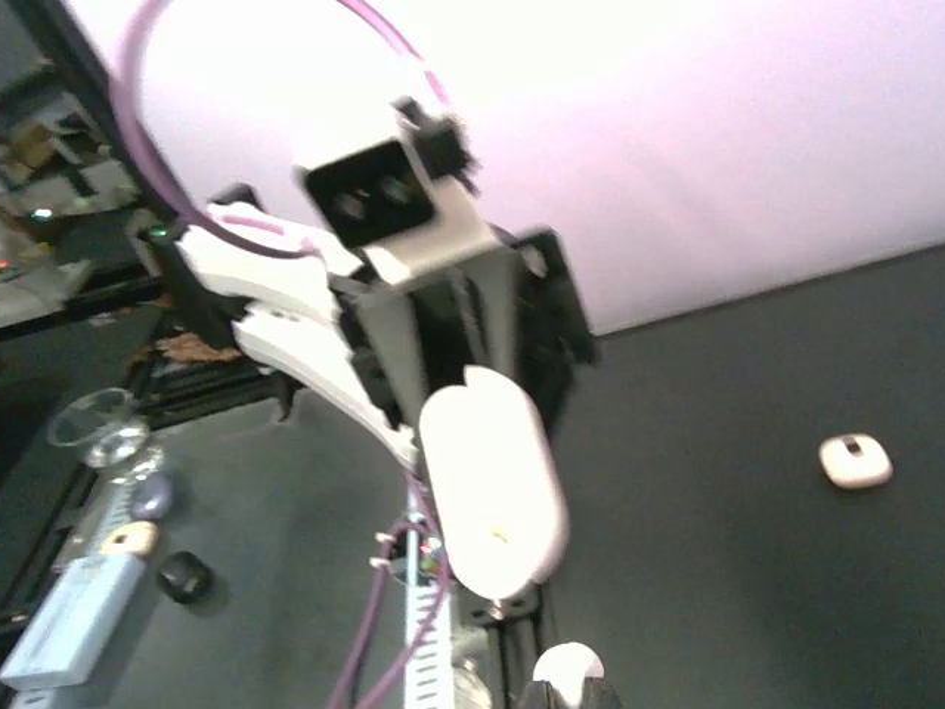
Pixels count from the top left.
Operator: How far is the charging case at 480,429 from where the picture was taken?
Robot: 7.8 inches.
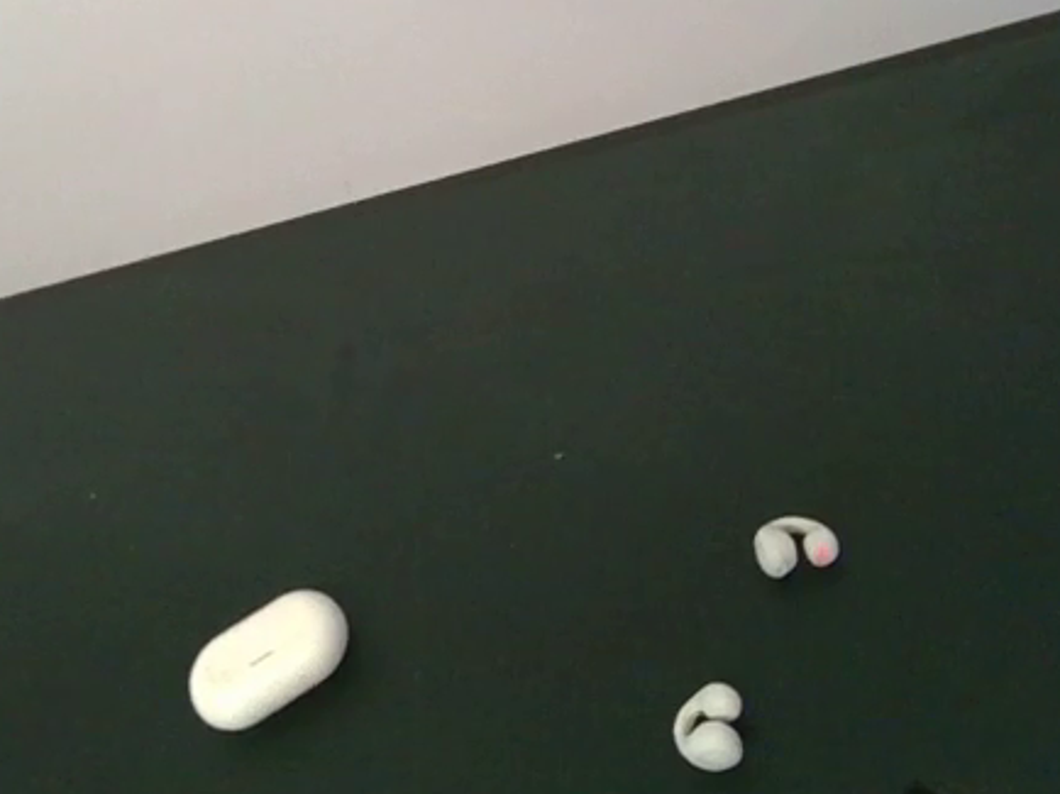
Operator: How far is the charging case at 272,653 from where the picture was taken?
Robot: 16.2 inches.
